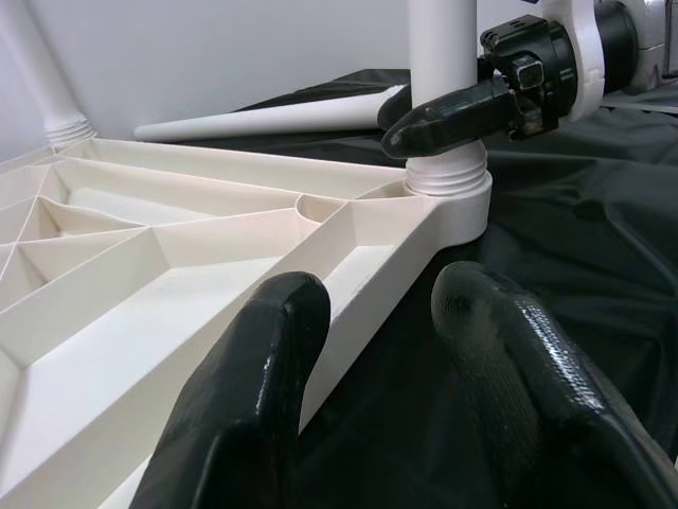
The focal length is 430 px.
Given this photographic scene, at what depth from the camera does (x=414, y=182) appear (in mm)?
241

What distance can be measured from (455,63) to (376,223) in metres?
0.090

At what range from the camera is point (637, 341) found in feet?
0.562

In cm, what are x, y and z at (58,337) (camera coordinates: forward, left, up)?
(21.1, 14.4, -4.3)

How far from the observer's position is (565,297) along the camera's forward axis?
0.199 m

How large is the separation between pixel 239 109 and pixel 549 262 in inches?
22.39

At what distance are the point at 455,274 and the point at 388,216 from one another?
0.138m

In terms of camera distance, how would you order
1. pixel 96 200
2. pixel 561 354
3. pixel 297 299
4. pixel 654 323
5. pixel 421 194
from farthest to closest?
1. pixel 96 200
2. pixel 421 194
3. pixel 654 323
4. pixel 297 299
5. pixel 561 354

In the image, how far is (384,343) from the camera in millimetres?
185

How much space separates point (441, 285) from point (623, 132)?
368 mm

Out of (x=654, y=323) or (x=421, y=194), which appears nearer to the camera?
(x=654, y=323)

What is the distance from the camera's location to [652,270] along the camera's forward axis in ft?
0.685

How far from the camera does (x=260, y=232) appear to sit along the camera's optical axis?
23.9cm

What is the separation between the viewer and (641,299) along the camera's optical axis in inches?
7.56

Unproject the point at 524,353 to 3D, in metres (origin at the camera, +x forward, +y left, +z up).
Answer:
(0.064, -0.028, -0.016)

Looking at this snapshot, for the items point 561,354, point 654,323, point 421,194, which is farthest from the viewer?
point 421,194

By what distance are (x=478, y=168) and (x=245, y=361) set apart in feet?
0.651

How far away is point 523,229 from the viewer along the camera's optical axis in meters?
0.250

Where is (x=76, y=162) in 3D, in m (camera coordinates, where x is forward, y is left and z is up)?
(0.426, 0.273, 0.092)

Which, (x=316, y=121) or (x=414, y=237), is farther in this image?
(x=316, y=121)

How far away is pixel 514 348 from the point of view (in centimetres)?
6.6

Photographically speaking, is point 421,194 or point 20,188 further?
point 20,188

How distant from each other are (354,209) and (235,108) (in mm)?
518
